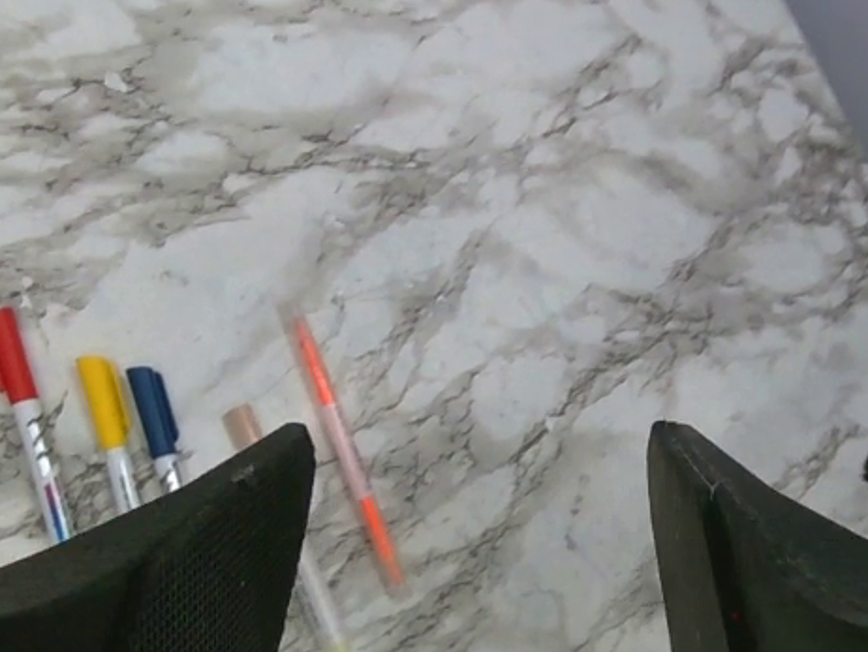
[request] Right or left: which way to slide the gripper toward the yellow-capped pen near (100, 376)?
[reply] left
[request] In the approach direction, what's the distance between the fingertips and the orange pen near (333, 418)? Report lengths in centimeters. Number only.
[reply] 14.4
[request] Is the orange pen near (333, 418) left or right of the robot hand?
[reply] left
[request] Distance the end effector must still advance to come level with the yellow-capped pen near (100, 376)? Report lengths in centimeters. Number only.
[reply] 13.2
